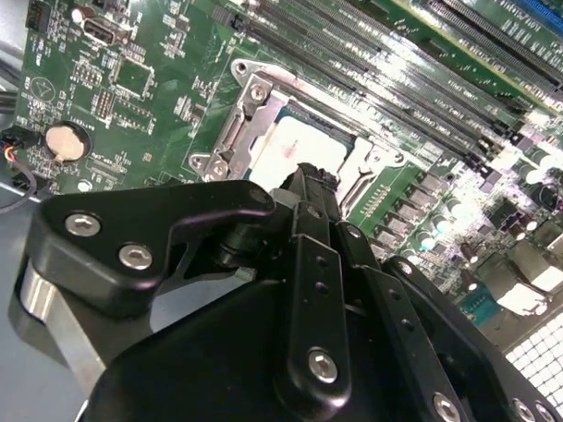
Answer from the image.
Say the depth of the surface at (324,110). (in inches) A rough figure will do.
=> 7 inches.
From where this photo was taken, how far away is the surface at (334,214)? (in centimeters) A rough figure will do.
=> 13 centimeters.
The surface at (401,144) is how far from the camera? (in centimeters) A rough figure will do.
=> 19 centimeters.
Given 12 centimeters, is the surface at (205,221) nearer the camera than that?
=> Yes.
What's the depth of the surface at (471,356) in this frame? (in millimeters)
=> 91 millimeters.
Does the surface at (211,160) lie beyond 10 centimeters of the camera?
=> Yes.
